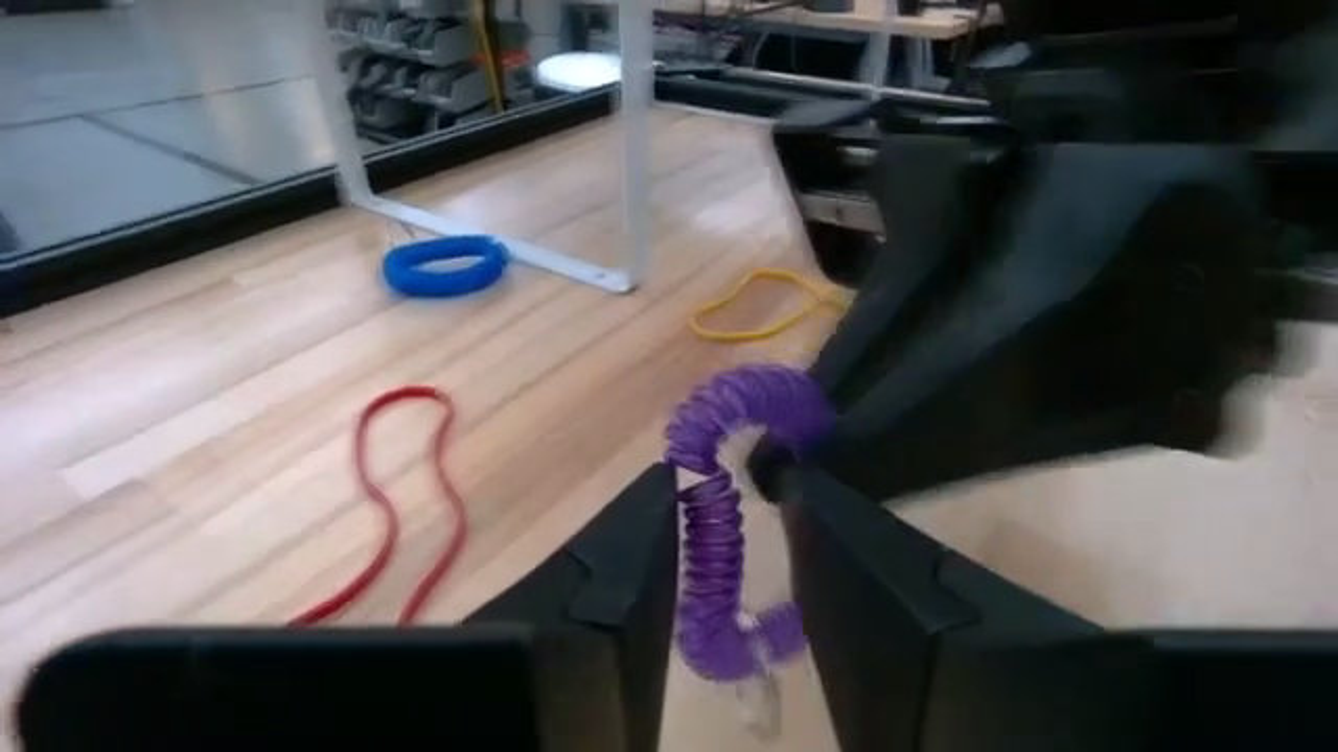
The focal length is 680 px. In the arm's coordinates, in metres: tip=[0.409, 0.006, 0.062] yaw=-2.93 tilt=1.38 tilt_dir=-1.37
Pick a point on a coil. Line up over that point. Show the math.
Coil: at (711, 552)
Going straight down, the gripper lands at: (737, 500)
Offset right in the image ≈ -0.004 m
Offset up in the image ≈ -0.008 m
Image right, in the arm's axes = (cos(yaw), sin(yaw)) = (cos(-2.93), sin(-2.93)) = (-0.978, -0.210)
Image up, in the arm's axes = (-sin(yaw), cos(yaw)) = (0.210, -0.978)
Move = offset right * image right + offset up * image up = -0.004 * (-0.978, -0.210) + (-0.008) * (0.210, -0.978) = (0.002, 0.009) m
Target = tip + move = (0.409, 0.006) + (0.002, 0.009) = (0.411, 0.015) m
Distance to move = sqrt(0.002^2 + 0.009^2) = 0.009 m
Lined up to begin with (within 0.02 m)? 0.009 < 0.02, so yes
